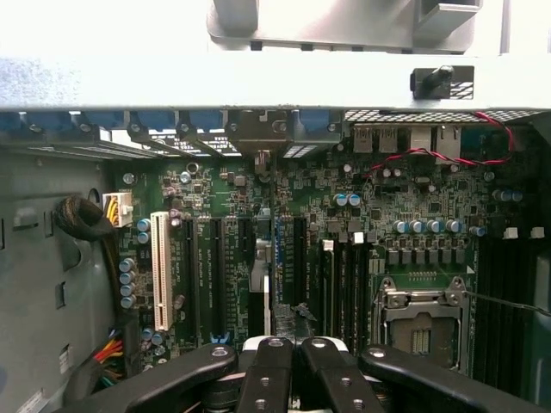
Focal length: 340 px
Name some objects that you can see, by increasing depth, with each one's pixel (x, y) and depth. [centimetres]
- black cable bundle: [79, 218], 19.1 cm
- white power connector: [122, 213], 23.2 cm
- white PCI slot: [159, 221], 23.9 cm
- black expansion slot: [189, 241], 24.4 cm
- blue silver capacitor: [143, 237], 24.5 cm
- blue silver capacitor: [143, 225], 24.5 cm
- blue silver capacitor: [341, 200], 24.5 cm
- black memory slot: [246, 237], 24.6 cm
- blue silver capacitor: [354, 200], 24.6 cm
- blue silver capacitor: [126, 278], 24.7 cm
- blue silver capacitor: [125, 266], 24.7 cm
- blue silver capacitor: [126, 290], 24.7 cm
- blue silver capacitor: [126, 302], 24.8 cm
- black memory slot: [300, 224], 24.8 cm
- black memory slot: [363, 250], 25.1 cm
- blue silver capacitor: [147, 333], 25.1 cm
- green motherboard: [352, 252], 25.1 cm
- blue silver capacitor: [157, 339], 25.1 cm
- black memory slot: [218, 270], 25.3 cm
- blue silver capacitor: [475, 231], 25.4 cm

